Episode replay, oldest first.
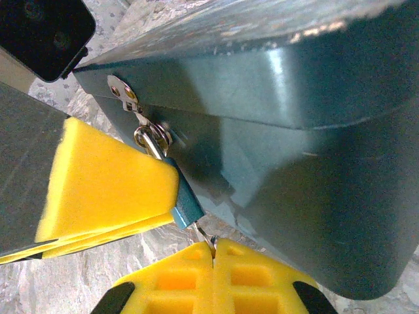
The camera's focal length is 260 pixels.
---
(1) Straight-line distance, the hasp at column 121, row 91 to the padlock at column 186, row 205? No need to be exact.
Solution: That's roughly 47mm.
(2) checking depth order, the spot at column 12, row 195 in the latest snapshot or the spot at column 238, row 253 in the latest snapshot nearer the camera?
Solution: That would be the spot at column 12, row 195 in the latest snapshot.
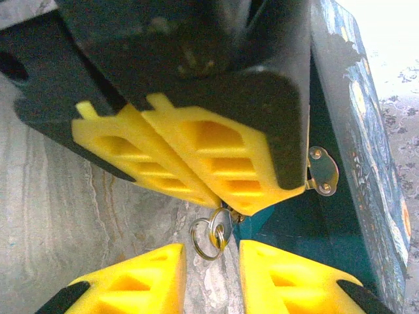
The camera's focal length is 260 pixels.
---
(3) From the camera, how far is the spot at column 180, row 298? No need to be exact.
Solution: It's about 82mm away.
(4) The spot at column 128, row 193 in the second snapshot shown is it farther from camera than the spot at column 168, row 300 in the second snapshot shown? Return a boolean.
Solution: true
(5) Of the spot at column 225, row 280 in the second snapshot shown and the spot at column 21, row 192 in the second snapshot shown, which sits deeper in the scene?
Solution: I'd go with the spot at column 225, row 280 in the second snapshot shown.
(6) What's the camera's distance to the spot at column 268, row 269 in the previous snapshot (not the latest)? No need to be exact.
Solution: That's 70mm.
